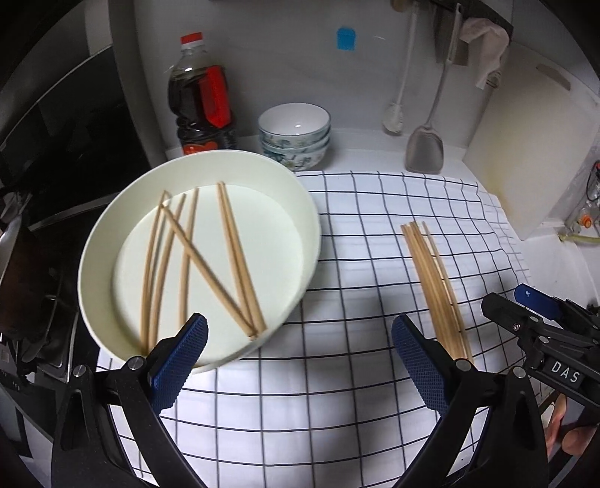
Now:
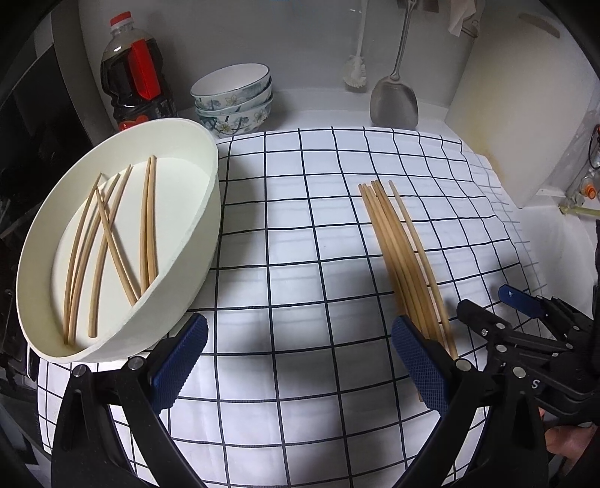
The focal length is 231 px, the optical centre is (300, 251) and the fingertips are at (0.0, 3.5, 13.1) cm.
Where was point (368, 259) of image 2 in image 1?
[410, 285]
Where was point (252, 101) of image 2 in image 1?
[316, 144]
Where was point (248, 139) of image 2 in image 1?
[309, 176]
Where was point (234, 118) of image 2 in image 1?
[299, 158]
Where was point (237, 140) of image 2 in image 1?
[300, 177]
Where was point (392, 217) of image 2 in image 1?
[426, 252]
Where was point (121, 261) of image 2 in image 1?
[212, 276]
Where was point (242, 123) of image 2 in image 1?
[305, 162]
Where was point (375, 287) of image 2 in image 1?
[416, 306]
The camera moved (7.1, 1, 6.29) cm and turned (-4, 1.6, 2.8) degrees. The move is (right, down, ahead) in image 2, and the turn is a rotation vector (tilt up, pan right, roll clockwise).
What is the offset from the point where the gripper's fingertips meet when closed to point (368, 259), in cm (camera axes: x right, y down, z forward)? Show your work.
Match in image 1: (410, 285)
Lens distortion: too large to triangulate
Depth by eye ≈ 21.4 cm
Right of the camera ≈ 6.5 cm
Down from the camera ≈ 0.8 cm
From the fingertips = (right, down, depth) - fingertips = (6.5, 0.8, 21.4) - (0.0, 3.5, 13.1) = (6.5, -2.7, 8.3) cm
Is that point where the fingertips would close? no
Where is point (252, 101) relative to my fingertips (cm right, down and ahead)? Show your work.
Match in image 1: (316, 144)
Lens distortion: too large to triangulate
Depth by eye ≈ 25.1 cm
Right of the camera ≈ -6.3 cm
Down from the camera ≈ -19.5 cm
From the fingertips = (right, down, depth) - fingertips = (-6.3, -19.5, 25.1) - (0.0, 3.5, 13.1) = (-6.3, -23.0, 12.0) cm
Is that point where the fingertips would close? no
